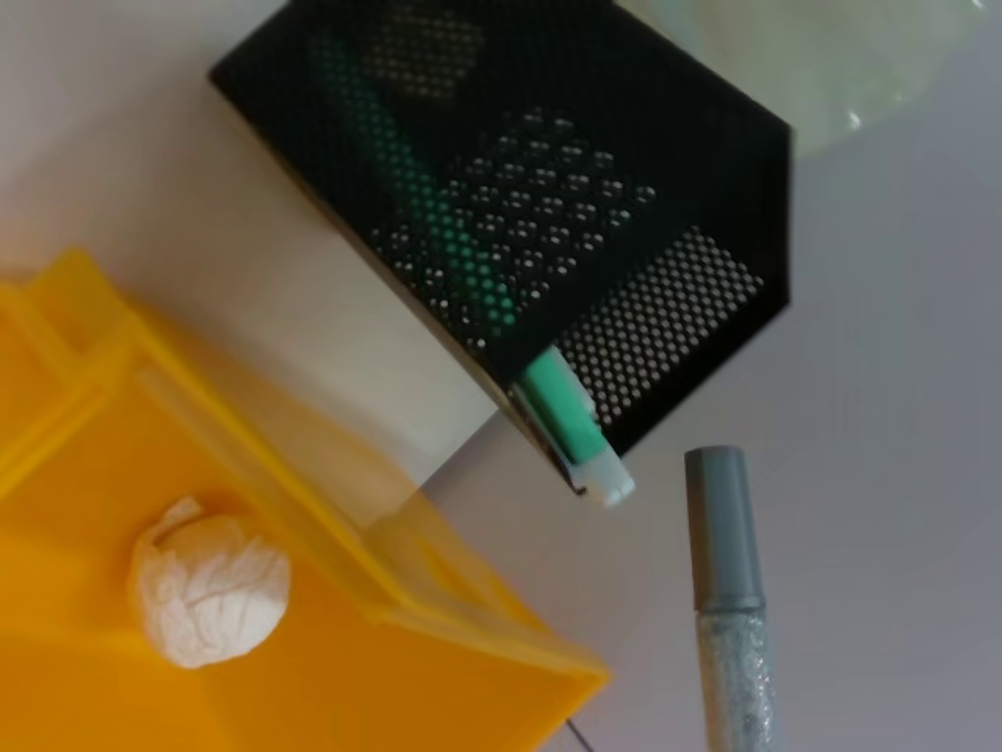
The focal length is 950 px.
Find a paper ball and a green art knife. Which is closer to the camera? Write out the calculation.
Paper ball: at (207, 583), depth ≈ 29.8 cm
Green art knife: at (561, 403), depth ≈ 21.6 cm
Comparison: 21.6 < 29.8
Answer: green art knife
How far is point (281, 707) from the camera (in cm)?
36.4
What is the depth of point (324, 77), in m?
0.208
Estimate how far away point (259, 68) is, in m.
0.214
